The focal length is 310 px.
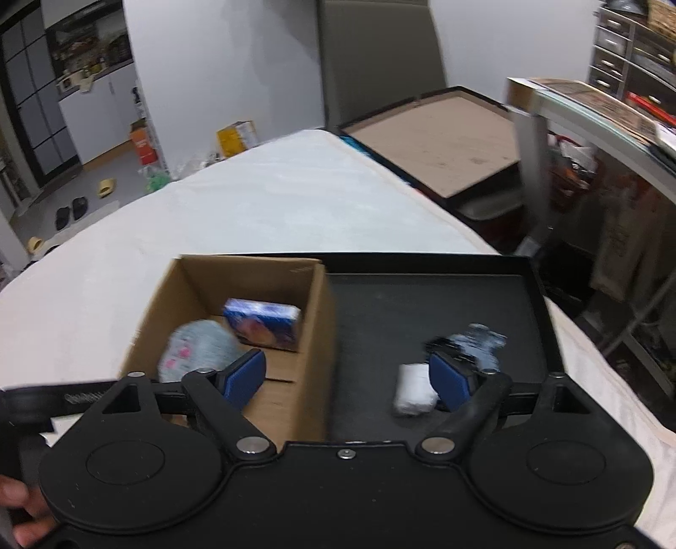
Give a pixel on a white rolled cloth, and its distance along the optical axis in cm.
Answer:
[412,390], 24.1 cm

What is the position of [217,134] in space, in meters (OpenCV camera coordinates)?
(-0.602, -0.671, 1.273)

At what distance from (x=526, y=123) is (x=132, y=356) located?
46.6cm

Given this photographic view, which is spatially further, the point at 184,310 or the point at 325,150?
the point at 325,150

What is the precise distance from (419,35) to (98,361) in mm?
1000

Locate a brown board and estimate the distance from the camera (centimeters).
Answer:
(439,139), 59.0 centimeters

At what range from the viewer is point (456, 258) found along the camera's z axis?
338 mm

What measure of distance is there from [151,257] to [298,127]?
1.305m

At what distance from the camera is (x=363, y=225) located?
42.7cm

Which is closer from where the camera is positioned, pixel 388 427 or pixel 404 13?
pixel 388 427

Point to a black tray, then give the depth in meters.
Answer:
[422, 304], 0.332 meters

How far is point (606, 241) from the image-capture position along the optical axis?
460 mm

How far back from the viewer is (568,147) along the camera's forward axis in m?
0.511

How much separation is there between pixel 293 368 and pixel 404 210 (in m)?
0.273

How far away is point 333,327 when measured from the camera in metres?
0.278

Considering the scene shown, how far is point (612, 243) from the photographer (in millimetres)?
444

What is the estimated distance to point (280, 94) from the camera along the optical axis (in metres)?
1.322

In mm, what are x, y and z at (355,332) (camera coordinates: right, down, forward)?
(9, 54, 317)

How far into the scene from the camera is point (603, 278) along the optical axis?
18.97 inches

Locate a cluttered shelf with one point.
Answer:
(614, 56)

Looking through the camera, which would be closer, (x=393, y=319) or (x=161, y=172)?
(x=393, y=319)
